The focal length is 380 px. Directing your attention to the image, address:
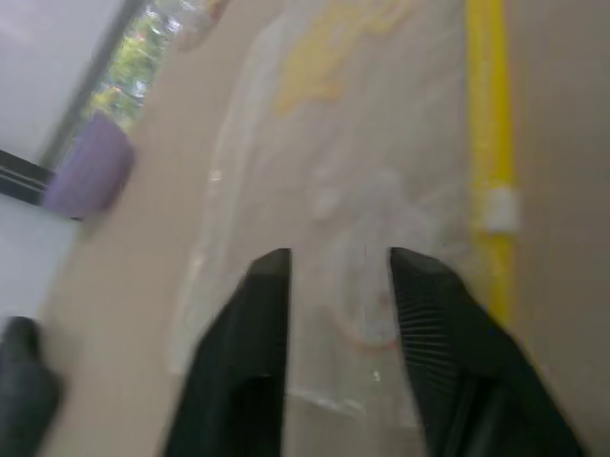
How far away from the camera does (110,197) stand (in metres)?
0.435

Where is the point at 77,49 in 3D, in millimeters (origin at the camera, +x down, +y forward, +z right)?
(-312, 641, -387)

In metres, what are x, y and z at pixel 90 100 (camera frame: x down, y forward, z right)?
(-0.235, 0.669, -0.381)

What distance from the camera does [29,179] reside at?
0.569 meters

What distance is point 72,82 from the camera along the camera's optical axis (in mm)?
643

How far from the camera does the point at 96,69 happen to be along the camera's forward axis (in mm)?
665

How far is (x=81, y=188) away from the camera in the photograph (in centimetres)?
38.6

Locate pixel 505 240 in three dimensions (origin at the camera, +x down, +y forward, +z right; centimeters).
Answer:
(0.2, 8.9, 4.8)

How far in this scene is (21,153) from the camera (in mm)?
591

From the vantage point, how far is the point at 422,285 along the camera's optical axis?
3.09 inches

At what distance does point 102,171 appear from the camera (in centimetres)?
39.2

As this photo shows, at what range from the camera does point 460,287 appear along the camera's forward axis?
0.252 feet
